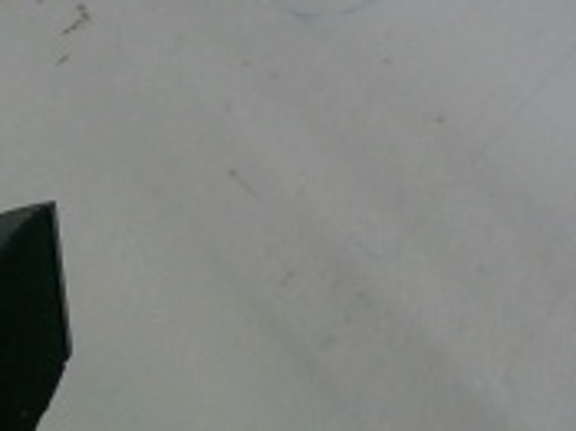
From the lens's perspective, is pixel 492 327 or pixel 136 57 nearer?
pixel 492 327

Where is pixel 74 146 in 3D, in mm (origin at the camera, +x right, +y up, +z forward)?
(-84, 27, 277)

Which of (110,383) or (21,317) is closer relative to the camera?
(21,317)

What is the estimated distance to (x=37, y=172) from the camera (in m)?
0.275

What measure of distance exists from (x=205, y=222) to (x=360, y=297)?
0.064 meters

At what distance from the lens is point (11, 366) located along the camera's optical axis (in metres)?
0.084

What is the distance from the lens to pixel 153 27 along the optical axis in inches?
11.38

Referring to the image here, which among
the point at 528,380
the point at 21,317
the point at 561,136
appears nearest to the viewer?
the point at 21,317

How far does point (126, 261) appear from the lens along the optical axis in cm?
26.7

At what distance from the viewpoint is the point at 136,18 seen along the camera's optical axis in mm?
290

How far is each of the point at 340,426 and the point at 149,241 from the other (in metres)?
0.096

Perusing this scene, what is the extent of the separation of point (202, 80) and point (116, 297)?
3.59 inches

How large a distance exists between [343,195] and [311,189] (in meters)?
0.013

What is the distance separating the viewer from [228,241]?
268 millimetres

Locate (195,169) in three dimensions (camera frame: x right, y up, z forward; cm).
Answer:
(-3.6, 1.8, 27.5)

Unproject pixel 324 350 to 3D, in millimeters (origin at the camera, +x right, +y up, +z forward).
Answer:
(13, -48, 258)

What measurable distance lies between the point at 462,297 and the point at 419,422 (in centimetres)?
4.7

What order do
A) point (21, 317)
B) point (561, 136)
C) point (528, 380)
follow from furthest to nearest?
point (561, 136) → point (528, 380) → point (21, 317)

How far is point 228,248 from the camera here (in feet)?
0.877

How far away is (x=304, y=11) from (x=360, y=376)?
0.145 m

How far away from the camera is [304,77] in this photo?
0.928 feet

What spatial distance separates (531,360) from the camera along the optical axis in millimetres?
257

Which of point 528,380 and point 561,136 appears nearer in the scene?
point 528,380
